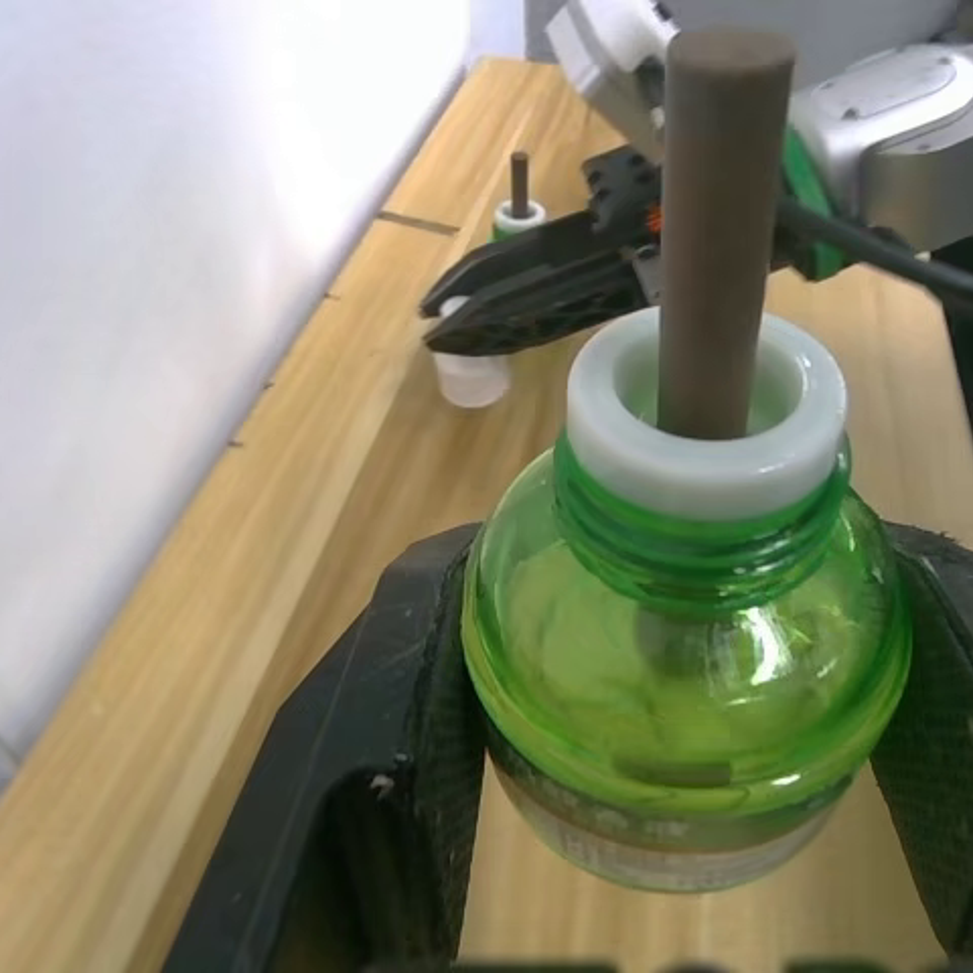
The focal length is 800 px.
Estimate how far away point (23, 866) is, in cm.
20.8
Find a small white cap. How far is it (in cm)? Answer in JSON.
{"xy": [755, 475], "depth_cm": 5.6}
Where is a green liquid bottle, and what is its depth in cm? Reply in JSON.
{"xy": [688, 637], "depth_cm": 6.5}
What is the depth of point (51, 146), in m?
0.208
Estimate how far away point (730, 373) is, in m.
0.061
